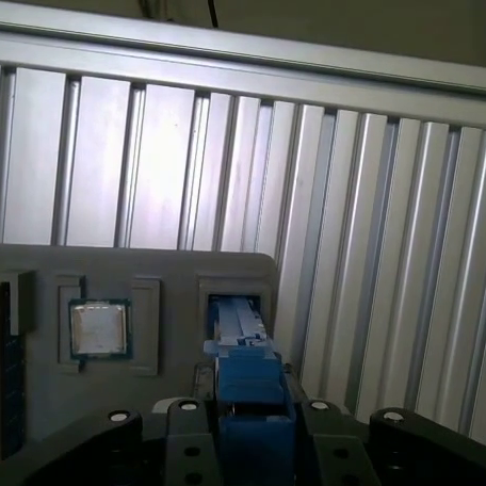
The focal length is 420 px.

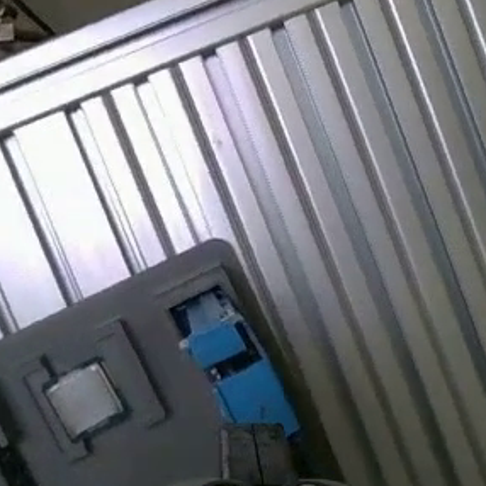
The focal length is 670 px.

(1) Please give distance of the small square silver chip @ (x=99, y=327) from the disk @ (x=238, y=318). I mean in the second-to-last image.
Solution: approximately 4 in
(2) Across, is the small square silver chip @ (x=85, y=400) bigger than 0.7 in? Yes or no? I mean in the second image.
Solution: yes
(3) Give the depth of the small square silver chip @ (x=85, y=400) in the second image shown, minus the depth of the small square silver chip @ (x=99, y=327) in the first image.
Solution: 4 in
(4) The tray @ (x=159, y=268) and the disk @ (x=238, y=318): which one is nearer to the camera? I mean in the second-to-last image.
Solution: the disk
